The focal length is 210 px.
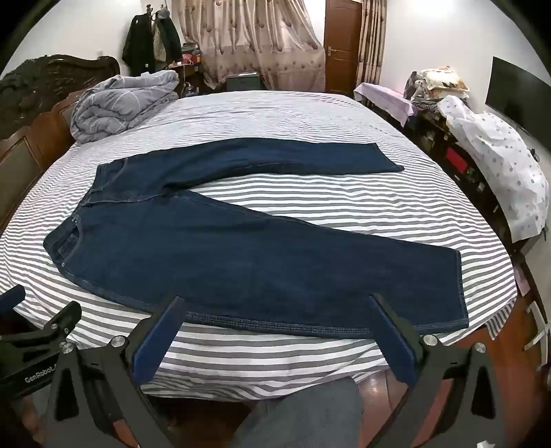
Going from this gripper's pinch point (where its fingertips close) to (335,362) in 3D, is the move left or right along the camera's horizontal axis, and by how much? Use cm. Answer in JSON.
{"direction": "right", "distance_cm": 7.8}

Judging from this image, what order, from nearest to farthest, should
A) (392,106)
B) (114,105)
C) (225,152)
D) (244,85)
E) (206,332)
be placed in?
(206,332) < (225,152) < (114,105) < (392,106) < (244,85)

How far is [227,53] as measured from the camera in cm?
224.6

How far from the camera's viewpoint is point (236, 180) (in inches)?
17.49

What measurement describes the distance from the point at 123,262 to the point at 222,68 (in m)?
3.365

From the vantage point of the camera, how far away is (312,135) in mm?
641

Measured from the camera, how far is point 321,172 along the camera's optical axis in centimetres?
47.0

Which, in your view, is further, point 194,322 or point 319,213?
point 319,213

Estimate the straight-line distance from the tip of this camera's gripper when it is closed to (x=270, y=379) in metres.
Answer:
0.174

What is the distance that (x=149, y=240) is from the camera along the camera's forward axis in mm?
329

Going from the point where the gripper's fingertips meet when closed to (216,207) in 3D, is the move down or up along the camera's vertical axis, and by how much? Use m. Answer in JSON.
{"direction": "up", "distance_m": 0.085}

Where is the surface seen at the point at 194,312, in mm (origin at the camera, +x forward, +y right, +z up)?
(261, -110, -108)

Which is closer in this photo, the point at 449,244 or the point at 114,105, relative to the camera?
the point at 449,244

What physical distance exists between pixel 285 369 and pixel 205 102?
1.292 m

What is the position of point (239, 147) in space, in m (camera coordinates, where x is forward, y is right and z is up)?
(0.519, -0.092, 0.226)

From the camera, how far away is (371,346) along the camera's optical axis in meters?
0.237

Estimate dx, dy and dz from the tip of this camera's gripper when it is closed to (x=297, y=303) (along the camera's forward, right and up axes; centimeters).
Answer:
(14.7, 3.0, -5.9)

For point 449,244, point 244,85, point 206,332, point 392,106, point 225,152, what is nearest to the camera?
point 206,332

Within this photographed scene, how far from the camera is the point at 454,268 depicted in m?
0.297

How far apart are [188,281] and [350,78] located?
3770mm

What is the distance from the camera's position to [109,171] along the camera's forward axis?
0.455m

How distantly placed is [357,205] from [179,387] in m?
0.454

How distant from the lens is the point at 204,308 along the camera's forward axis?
266mm

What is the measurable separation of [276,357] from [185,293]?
0.154 meters

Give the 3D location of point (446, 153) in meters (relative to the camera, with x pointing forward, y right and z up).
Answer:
(1.203, 1.403, 0.654)

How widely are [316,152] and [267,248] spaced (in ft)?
1.118

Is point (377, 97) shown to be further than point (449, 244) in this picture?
Yes
